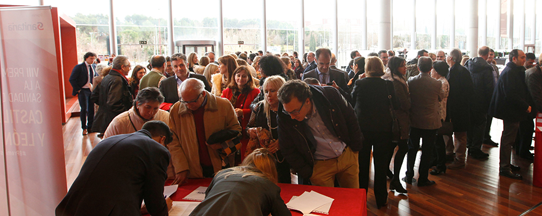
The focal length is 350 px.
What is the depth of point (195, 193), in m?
2.434
